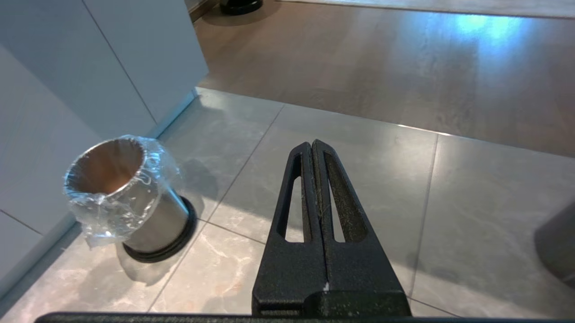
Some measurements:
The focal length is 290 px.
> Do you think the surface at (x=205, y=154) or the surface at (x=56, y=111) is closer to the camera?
surface at (x=56, y=111)
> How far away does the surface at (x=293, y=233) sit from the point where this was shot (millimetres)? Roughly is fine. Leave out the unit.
773
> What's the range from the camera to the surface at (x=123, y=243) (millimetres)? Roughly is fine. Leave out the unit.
820
